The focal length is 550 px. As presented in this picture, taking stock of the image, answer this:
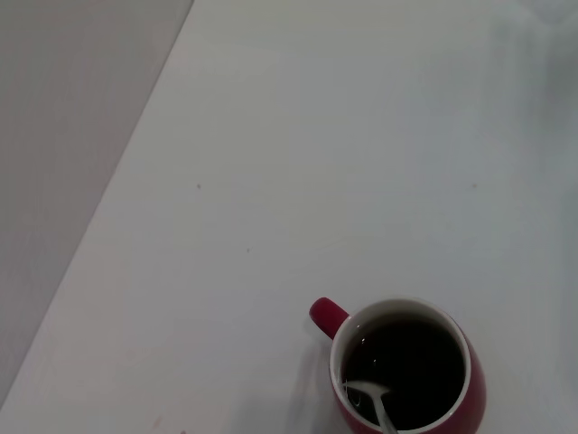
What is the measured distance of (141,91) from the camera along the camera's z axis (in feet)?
2.07

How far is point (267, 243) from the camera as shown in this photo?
1.621ft

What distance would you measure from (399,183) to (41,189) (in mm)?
320

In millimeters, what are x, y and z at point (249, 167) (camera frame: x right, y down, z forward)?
(-33, -51, 545)

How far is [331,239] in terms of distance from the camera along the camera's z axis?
0.47 meters

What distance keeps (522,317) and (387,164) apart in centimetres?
17.4

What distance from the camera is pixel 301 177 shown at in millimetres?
519

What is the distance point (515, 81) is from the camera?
49.7cm

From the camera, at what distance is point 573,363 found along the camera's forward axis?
1.218 feet

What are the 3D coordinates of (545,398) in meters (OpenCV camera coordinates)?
(0.173, 0.118, 0.366)

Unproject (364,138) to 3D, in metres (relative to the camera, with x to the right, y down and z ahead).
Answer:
(0.077, -0.076, 0.518)

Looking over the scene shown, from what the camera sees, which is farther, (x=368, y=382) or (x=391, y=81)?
(x=391, y=81)

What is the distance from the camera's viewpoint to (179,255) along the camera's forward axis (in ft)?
1.70

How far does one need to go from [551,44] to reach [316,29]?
0.24 metres

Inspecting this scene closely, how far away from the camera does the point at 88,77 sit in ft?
1.78

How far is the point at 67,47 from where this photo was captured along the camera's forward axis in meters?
0.51

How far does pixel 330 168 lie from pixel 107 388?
276 mm

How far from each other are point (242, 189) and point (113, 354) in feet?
0.62

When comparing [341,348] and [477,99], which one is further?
[477,99]

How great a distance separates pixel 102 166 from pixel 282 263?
23.4cm
